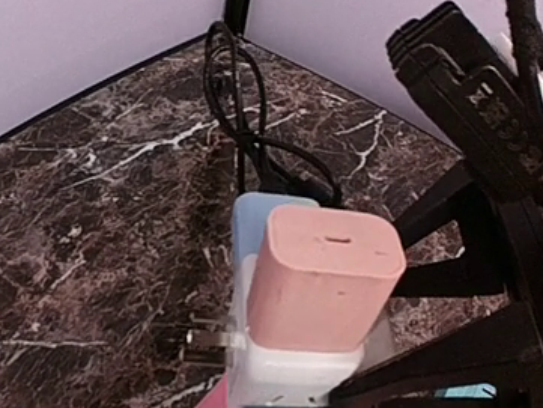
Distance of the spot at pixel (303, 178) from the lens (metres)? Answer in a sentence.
The spot at pixel (303, 178) lies at roughly 0.580 metres from the camera.
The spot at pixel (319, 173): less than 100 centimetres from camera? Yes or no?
yes
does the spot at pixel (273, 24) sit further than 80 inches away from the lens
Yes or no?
no
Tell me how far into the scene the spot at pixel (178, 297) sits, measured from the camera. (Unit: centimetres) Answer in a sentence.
Along the camera's viewing axis, the spot at pixel (178, 297) is 43.6 centimetres out.
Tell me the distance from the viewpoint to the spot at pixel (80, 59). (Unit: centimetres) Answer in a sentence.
The spot at pixel (80, 59) has a depth from the camera of 62.2 centimetres.
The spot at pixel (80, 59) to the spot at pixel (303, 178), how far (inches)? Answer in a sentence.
The spot at pixel (80, 59) and the spot at pixel (303, 178) sit about 12.8 inches from each other.
